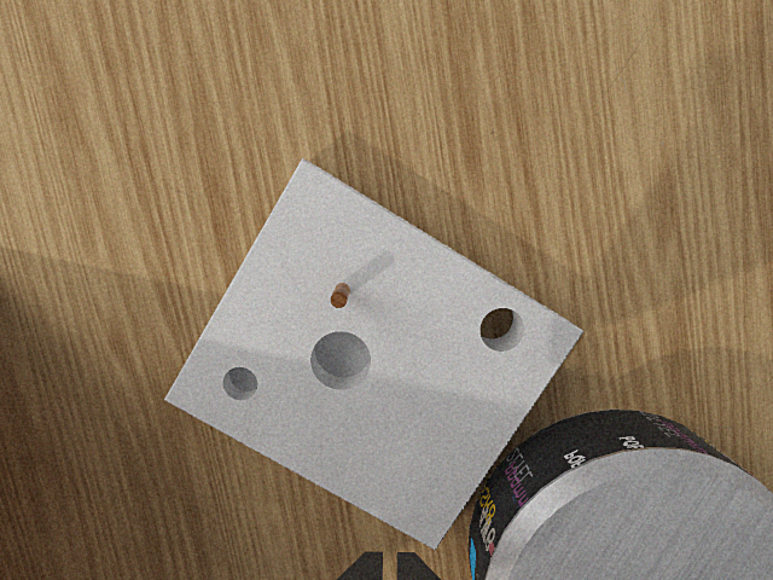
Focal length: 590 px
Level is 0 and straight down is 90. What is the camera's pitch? roughly 80°
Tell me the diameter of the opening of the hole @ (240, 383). roughly 9 mm
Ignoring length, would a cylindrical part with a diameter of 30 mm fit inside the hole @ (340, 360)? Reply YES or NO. NO
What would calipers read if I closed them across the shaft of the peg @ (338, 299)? roughly 4 mm
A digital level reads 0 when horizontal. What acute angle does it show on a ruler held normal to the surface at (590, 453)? roughly 1°
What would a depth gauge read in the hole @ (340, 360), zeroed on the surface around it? roughly 11 mm
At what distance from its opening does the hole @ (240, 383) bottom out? roughly 7 mm
